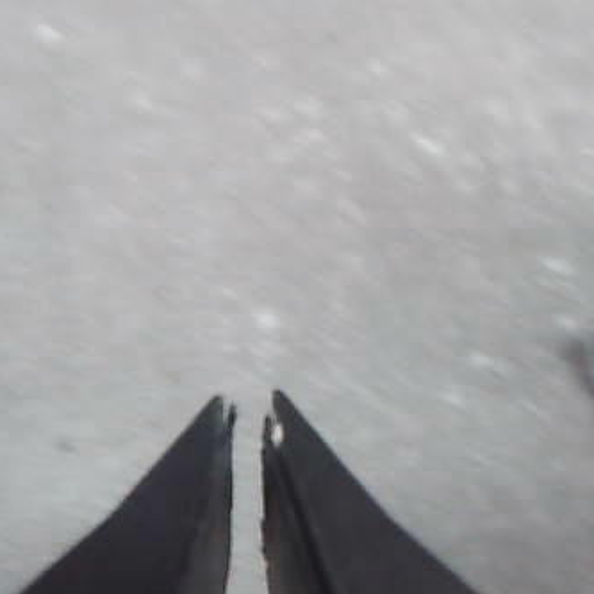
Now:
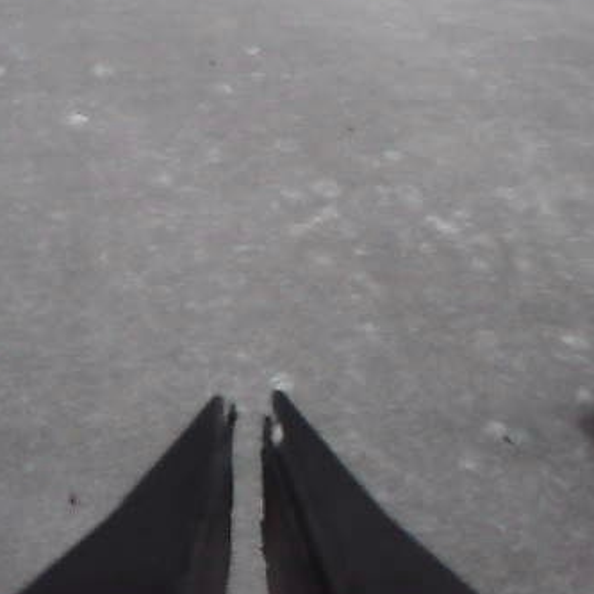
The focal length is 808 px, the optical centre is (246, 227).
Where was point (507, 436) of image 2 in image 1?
[491, 367]
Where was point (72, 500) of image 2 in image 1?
[63, 446]
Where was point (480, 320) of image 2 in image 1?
[466, 246]
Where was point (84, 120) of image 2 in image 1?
[56, 36]
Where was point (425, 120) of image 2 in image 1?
[412, 28]
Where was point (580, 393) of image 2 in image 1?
[564, 321]
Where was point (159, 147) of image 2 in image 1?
[137, 64]
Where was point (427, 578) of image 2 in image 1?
on the gripper
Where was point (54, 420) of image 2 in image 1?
[41, 364]
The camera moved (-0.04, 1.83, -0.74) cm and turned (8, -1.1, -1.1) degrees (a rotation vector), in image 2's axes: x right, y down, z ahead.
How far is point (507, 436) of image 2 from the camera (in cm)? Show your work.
Match in image 1: (491, 367)
Lens distortion: small
Corrected for the turn = (491, 367) rotated by (-8, 1.1, 1.1) degrees = (513, 493)
Parallax in y = 493 - 436 = 57 px
Pixels from centre = 493 - 227 = 266 px
Depth = (focal length * move down - pixels from centre * move ahead) / parallax = (808 * 1.83 - 266 * (-0.74)) / 57 = (1478.64 - (-196.84)) / 57 = 1675.48 / 57 = 29.4 cm
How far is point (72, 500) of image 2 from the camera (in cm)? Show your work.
Match in image 1: (63, 446)
Lens distortion: small
Corrected for the turn = (63, 446) rotated by (-8, 1.1, 1.1) degrees = (65, 568)
Parallax in y = 568 - 500 = 68 px
Pixels from centre = 568 - 227 = 341 px
Depth = (focal length * move down - pixels from centre * move ahead) / parallax = (808 * 1.83 - 341 * (-0.74)) / 68 = (1478.64 - (-252.34)) / 68 = 1730.98 / 68 = 25.5 cm
